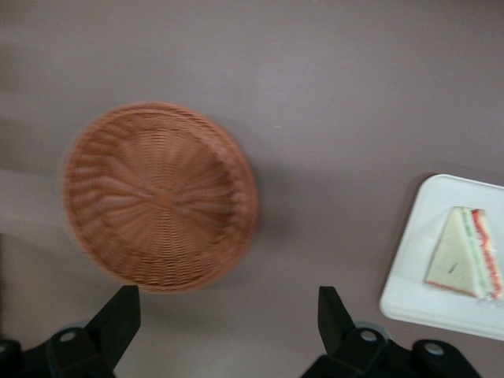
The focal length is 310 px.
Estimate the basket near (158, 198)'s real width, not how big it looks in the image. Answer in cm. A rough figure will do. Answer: Just about 29 cm.
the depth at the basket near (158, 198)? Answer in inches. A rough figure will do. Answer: That's 19 in.
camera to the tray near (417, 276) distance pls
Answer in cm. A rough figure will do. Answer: It's 52 cm away.
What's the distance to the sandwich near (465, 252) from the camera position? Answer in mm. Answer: Roughly 508 mm from the viewpoint.
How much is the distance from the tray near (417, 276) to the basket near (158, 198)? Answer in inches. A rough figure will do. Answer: roughly 18 in
